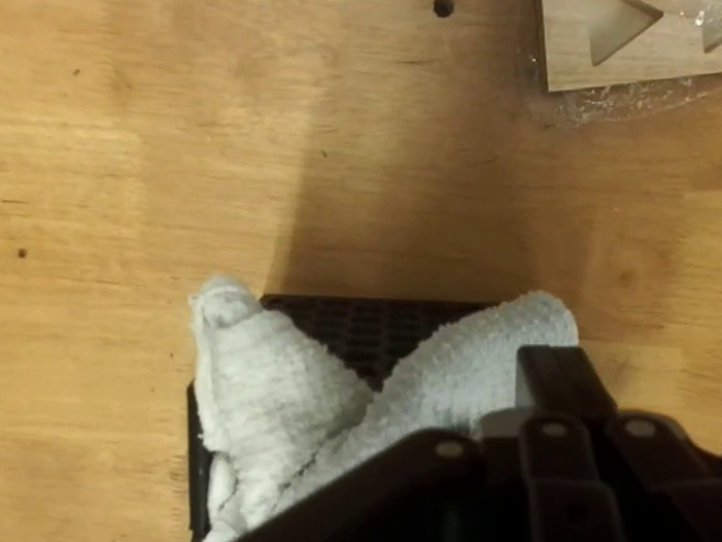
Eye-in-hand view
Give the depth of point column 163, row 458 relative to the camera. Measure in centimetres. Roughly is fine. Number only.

39

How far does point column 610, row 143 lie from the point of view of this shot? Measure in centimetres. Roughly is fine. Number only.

34

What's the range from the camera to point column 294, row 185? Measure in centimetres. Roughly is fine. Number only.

36

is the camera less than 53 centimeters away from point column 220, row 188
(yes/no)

yes

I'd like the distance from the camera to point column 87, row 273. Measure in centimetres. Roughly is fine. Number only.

37

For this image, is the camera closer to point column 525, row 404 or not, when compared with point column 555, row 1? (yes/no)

yes

